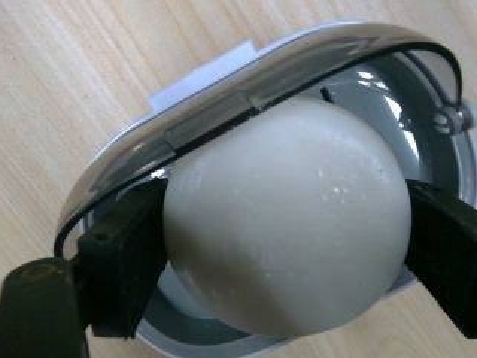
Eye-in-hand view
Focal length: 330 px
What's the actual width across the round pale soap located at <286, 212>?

The round pale soap located at <286, 212> measures 0.061 m across.

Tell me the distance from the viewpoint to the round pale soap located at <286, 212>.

Relative to the camera, the round pale soap located at <286, 212> sits at a depth of 0.075 m.

